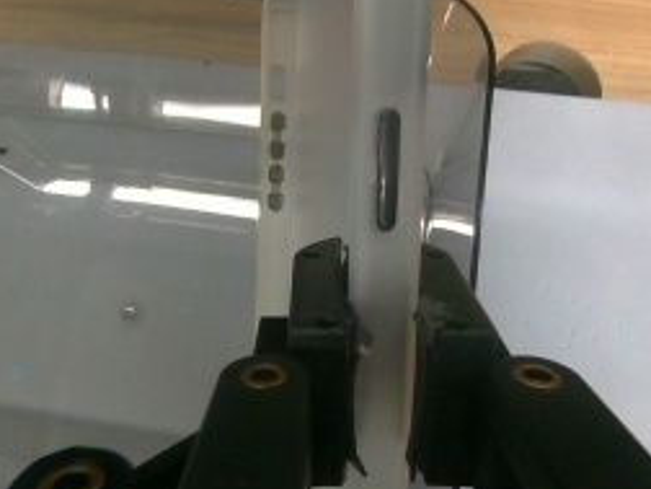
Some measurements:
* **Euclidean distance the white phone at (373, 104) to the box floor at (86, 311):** 187 mm
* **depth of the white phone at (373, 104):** 75 mm
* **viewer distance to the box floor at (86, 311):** 224 mm
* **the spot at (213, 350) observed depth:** 218 mm
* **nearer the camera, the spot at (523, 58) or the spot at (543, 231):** the spot at (543, 231)
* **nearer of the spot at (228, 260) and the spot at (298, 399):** the spot at (298, 399)
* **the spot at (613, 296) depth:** 216 mm
